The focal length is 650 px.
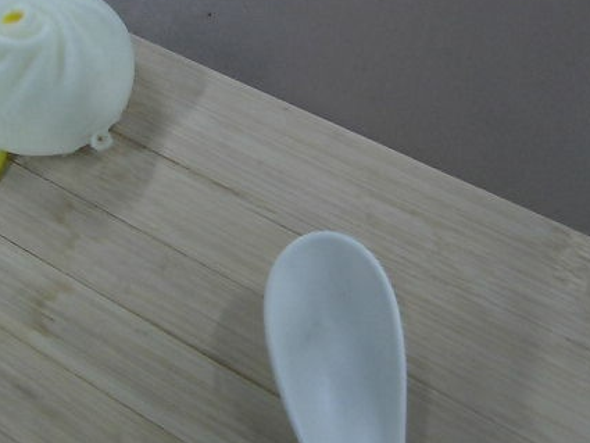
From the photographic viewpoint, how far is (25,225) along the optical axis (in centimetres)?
21.2

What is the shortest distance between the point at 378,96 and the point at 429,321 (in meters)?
0.089

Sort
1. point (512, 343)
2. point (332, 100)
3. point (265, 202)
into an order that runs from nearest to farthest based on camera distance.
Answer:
point (512, 343) → point (265, 202) → point (332, 100)

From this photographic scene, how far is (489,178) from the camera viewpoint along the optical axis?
21.9 centimetres

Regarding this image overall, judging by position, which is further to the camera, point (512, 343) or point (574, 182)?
point (574, 182)

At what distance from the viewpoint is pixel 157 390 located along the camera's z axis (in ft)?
0.619

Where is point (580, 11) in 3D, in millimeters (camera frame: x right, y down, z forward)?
(112, -82, 244)

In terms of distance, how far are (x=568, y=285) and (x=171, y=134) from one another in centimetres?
13.6

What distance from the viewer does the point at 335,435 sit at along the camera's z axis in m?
0.170

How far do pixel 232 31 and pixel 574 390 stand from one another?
0.176 metres

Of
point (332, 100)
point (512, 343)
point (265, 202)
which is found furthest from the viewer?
point (332, 100)

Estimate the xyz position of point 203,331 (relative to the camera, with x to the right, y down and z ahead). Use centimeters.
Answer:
(-2.7, 3.2, 19.4)

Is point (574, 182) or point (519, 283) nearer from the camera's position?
point (519, 283)

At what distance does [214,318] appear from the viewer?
0.640ft

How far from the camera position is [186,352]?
0.192m

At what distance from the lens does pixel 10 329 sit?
0.199 meters

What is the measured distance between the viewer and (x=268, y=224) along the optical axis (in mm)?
205

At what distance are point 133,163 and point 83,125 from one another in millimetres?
21

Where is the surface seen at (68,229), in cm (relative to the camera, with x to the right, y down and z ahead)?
(-7.2, 0.2, 21.0)

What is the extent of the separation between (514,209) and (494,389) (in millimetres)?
56

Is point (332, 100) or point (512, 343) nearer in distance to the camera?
point (512, 343)

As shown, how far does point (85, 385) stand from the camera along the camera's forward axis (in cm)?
19.1

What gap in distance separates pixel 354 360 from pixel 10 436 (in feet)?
0.321
